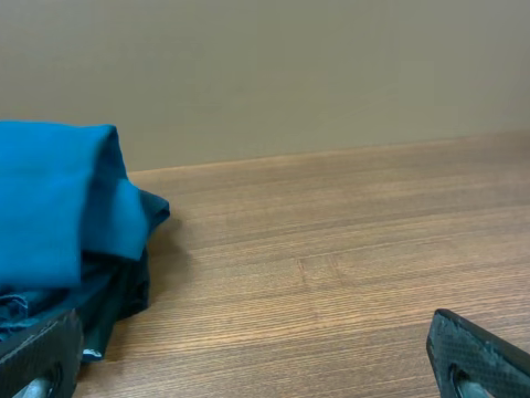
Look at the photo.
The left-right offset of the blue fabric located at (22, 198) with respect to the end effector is 18 cm to the left.
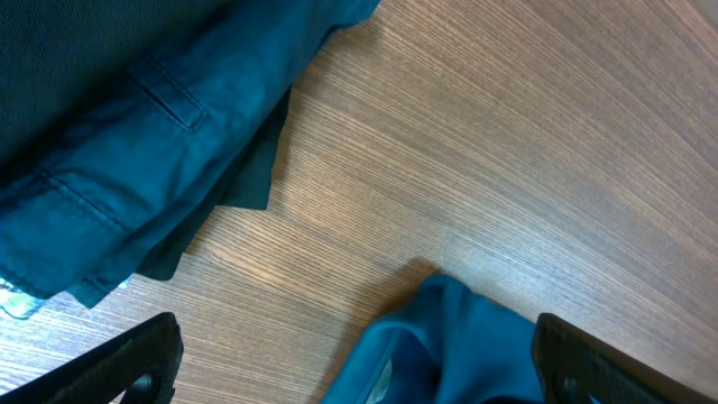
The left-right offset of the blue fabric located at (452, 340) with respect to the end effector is 7 cm to the right.
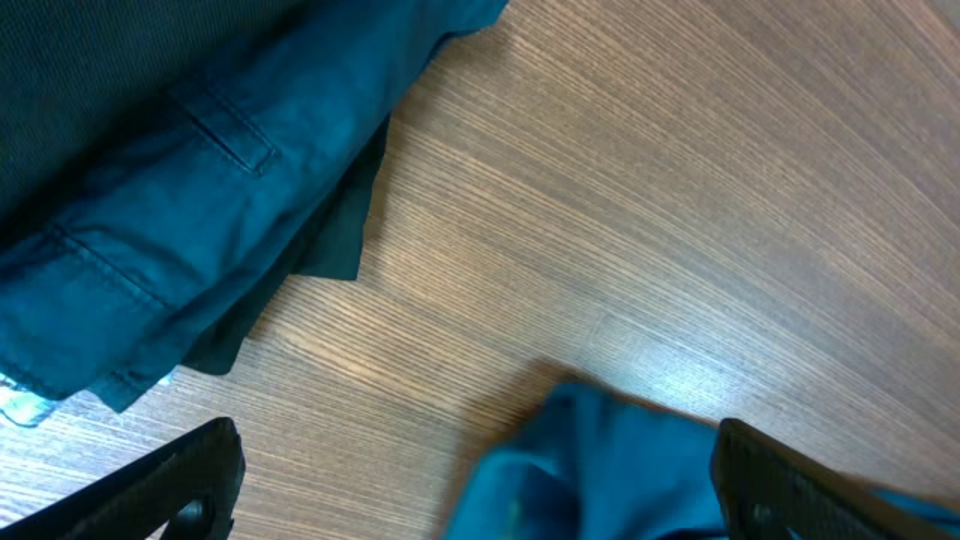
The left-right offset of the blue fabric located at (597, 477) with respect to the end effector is 7 cm to the right.
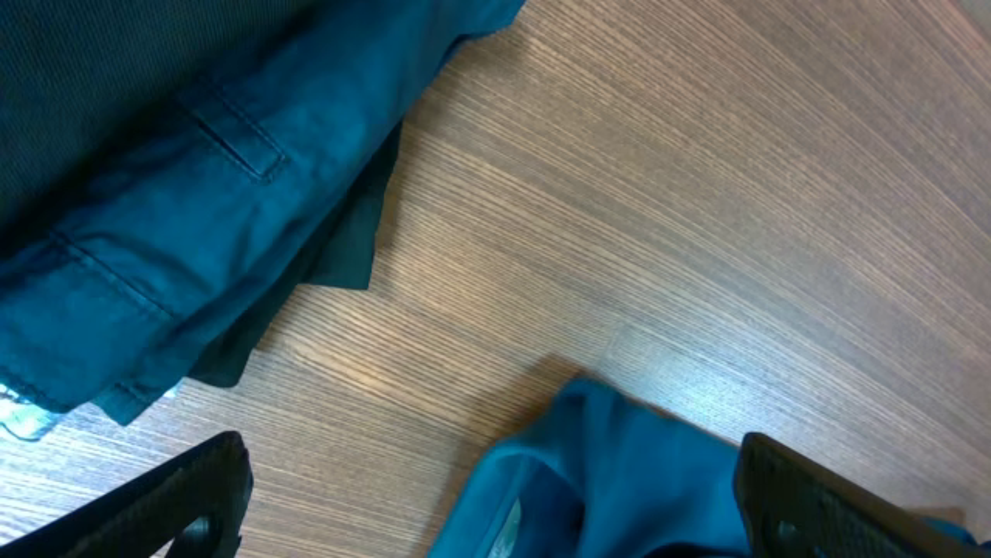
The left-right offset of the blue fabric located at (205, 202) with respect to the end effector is 10 cm to the left.
